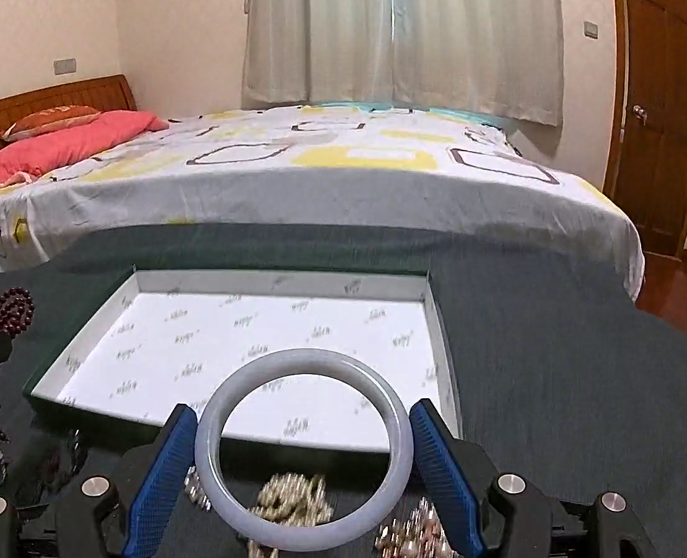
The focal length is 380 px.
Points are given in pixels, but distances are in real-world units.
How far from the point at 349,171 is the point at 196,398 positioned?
439 millimetres

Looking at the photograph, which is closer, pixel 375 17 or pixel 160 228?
pixel 160 228

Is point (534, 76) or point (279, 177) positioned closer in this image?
point (279, 177)

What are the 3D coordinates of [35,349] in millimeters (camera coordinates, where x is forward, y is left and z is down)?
(306, 331, 69)

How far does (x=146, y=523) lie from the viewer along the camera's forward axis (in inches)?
2.39

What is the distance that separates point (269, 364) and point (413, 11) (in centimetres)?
196.8

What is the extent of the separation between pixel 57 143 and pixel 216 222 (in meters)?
1.006

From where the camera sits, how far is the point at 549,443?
0.230 metres

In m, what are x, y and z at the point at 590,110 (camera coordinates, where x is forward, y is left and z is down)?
(1.613, -1.370, -0.946)

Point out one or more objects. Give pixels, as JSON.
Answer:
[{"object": "pale bangle", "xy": [303, 451]}]

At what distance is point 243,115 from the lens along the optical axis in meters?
1.699

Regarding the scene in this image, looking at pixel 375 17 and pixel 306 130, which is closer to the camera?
pixel 306 130

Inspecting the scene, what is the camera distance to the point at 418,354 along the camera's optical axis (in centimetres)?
31.5

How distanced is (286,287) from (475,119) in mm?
1726

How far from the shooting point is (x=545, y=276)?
0.472m

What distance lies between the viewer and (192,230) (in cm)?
60.1

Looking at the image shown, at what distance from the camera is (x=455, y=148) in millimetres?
817

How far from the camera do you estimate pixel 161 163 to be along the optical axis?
794 millimetres
